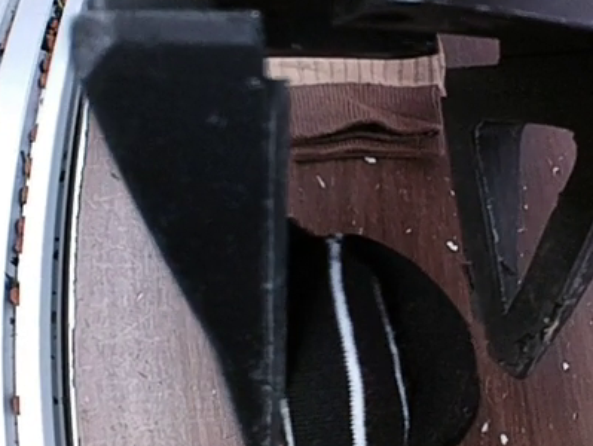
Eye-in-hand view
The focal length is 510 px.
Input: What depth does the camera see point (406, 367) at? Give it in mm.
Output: 89
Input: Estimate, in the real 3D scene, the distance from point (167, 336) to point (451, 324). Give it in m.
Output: 0.120
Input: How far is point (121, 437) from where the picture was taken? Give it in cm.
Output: 17.1
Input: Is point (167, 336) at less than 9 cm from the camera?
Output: no
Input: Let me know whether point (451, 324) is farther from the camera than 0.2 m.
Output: no
